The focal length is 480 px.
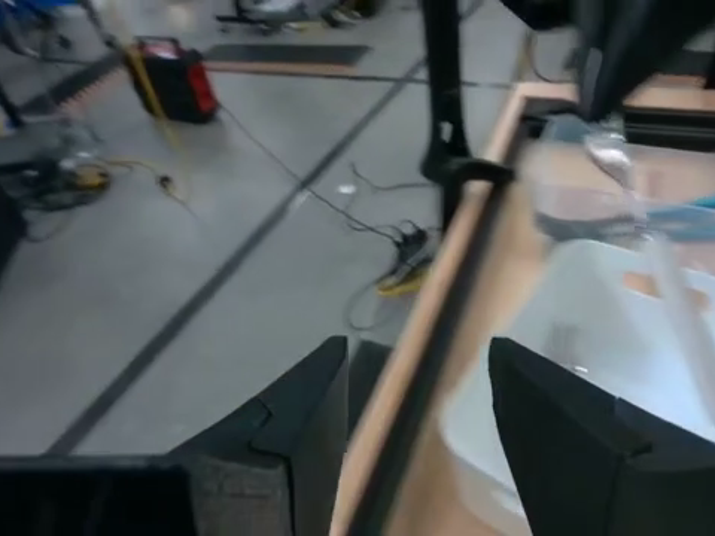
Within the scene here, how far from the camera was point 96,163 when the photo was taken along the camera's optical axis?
2.578 metres

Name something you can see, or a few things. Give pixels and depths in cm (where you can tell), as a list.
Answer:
- black frame rail [478,227]: 47.2 cm
- white-handled fork [678,298]

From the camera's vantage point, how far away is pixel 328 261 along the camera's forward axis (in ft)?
5.876

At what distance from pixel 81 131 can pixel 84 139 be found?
107 millimetres

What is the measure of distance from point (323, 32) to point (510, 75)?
1.669 m

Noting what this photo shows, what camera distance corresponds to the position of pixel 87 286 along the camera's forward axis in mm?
1878

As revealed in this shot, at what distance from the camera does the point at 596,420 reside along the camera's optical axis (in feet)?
0.215

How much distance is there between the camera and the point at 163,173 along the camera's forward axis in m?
2.476

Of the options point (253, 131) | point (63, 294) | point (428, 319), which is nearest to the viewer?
point (428, 319)

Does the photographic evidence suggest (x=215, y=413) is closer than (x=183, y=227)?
Yes

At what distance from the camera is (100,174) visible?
2471 millimetres

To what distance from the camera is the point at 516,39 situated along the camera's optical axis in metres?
3.239

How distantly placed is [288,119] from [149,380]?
1744mm

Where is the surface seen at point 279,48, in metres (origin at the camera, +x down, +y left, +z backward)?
(-1.651, 0.586, -3.650)

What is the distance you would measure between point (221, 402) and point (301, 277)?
53.5 cm

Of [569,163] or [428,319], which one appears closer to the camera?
[428,319]

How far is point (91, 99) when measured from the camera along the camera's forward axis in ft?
11.000

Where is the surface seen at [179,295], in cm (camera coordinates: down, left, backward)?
(10.0, 64.3, -176.9)
